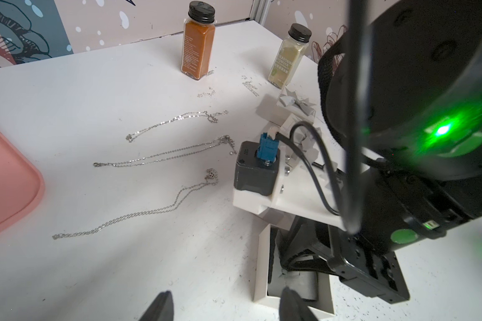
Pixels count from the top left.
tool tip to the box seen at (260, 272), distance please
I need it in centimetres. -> 14.4
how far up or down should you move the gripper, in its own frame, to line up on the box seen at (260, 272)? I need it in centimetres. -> 9.8 down
